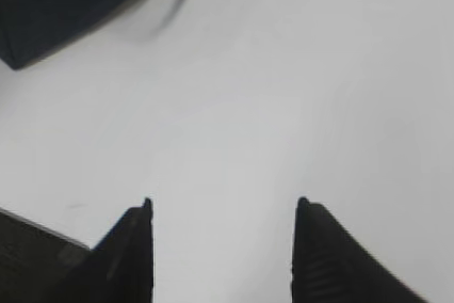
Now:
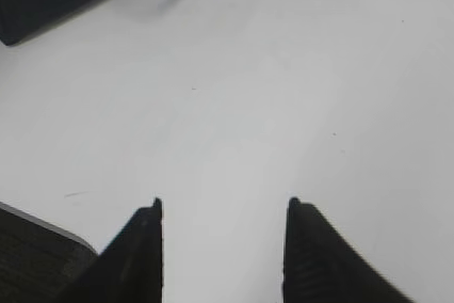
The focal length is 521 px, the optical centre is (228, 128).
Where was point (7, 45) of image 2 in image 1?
[13, 69]
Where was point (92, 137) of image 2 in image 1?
[93, 156]
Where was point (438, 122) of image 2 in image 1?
[398, 141]
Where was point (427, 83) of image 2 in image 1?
[390, 106]
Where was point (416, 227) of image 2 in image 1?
[374, 237]
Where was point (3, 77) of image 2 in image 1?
[12, 100]
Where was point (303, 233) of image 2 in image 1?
on the gripper
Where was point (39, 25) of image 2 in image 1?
[43, 50]
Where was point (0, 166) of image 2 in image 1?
[13, 184]
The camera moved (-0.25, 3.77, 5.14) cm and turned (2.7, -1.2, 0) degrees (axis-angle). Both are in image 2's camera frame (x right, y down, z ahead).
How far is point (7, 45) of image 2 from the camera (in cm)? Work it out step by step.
In image 1: (13, 69)
Lens distortion: small
Without the rotation = (13, 69) rotated by (-2.7, 1.2, 0) degrees = (27, 94)
Shift in y = 94 − 45 = 49 px
Pixels from centre = 94 − 128 = -34 px
Depth = (focal length × move down − pixels from centre × move ahead) / shift = (521 × 3.77 − (-34) × 5.14) / 49 = (1964.17 − (-174.76)) / 49 = 2138.93 / 49 = 43.7 cm
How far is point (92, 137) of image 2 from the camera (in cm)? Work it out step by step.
In image 1: (93, 156)
Lens distortion: small
Without the rotation = (93, 156) rotated by (-2.7, 1.2, 0) degrees = (104, 180)
Shift in y = 180 − 137 = 43 px
Pixels from centre = 180 − 128 = 52 px
Depth = (focal length × move down − pixels from centre × move ahead) / shift = (521 × 3.77 − 52 × 5.14) / 43 = (1964.17 − 267.28) / 43 = 1696.89 / 43 = 39.5 cm
